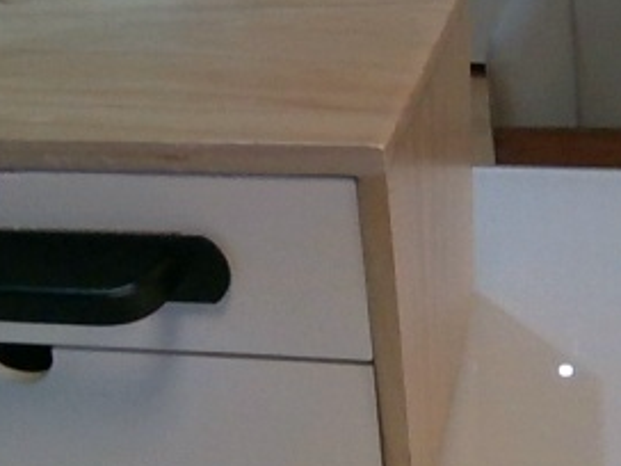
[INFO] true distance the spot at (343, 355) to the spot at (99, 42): 21.2 cm
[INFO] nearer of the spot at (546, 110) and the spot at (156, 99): the spot at (156, 99)
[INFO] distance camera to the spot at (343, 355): 36.7 cm
